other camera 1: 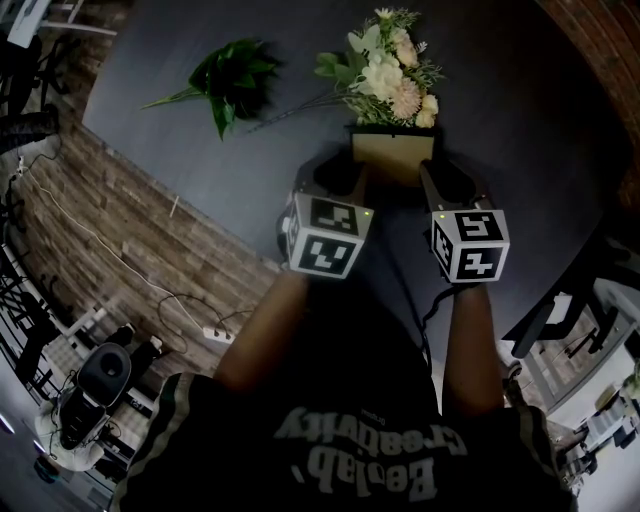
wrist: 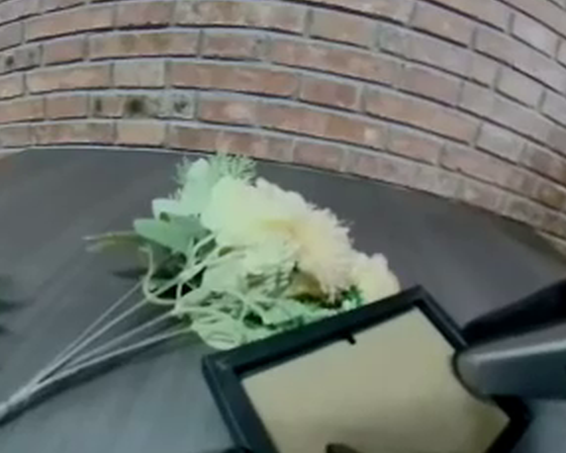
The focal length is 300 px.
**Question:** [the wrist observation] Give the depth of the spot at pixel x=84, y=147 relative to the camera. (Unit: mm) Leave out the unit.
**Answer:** 596

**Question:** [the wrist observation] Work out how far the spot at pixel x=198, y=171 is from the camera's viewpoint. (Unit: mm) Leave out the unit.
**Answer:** 227

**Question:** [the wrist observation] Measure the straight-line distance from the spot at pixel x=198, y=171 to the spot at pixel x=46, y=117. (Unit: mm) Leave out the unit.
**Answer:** 614

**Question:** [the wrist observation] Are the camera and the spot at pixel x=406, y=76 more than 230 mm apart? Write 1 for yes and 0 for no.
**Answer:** 1

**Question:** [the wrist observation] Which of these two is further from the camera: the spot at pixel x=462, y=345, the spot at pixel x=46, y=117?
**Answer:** spot at pixel x=46, y=117

